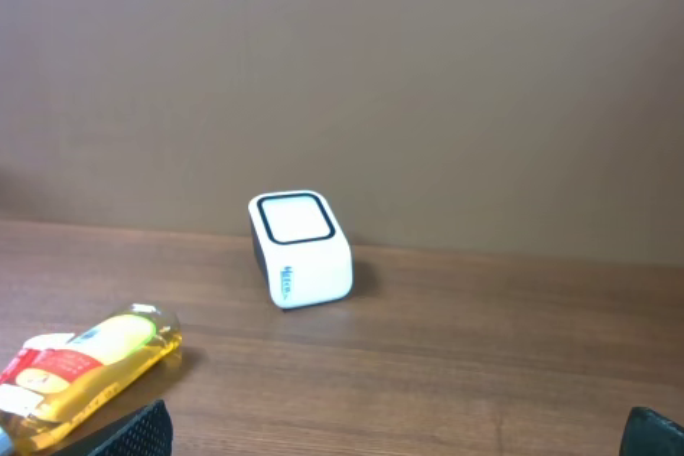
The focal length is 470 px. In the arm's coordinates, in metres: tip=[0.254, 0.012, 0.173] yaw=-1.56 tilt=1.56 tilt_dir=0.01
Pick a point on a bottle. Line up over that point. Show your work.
Bottle: pixel (46, 396)
Going straight down, the gripper lands: below the image
Offset right in the image ≈ -0.220 m
Offset up in the image ≈ 0.161 m
Image right, in the arm's axes = (cos(yaw), sin(yaw)) = (cos(-1.56), sin(-1.56)) = (0.011, -1.000)
Image up, in the arm's axes = (-sin(yaw), cos(yaw)) = (1.000, 0.011)
Move = offset right * image right + offset up * image up = -0.220 * (0.011, -1.000) + 0.161 * (1.000, 0.011) = (0.159, 0.222) m
Goal = tip + move = (0.254, 0.012) + (0.159, 0.222) = (0.413, 0.234) m
Length of the move = sqrt(0.159^2 + 0.222^2) = 0.273 m
Lined up already (within 0.02 m)? 0.273 >= 0.02, so no
